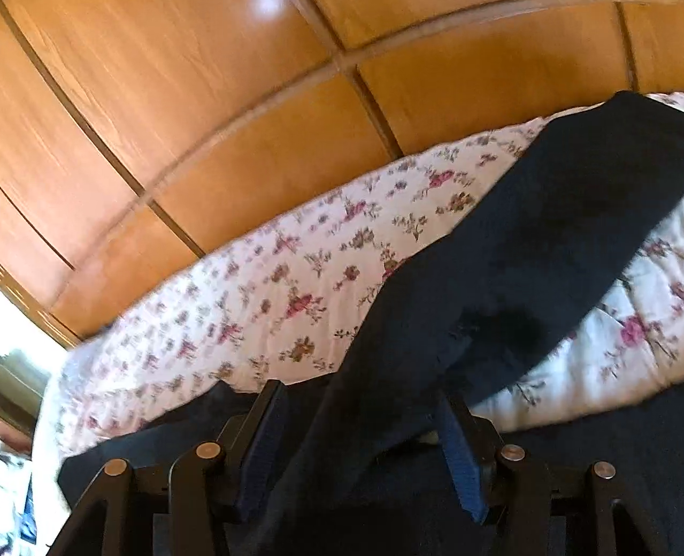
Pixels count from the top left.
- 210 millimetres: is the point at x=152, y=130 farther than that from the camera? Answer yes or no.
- yes
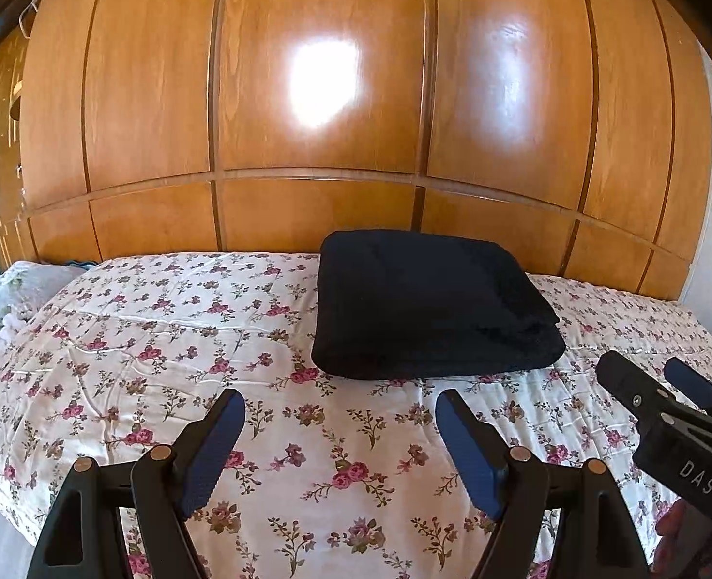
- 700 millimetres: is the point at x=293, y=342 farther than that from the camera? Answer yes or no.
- no
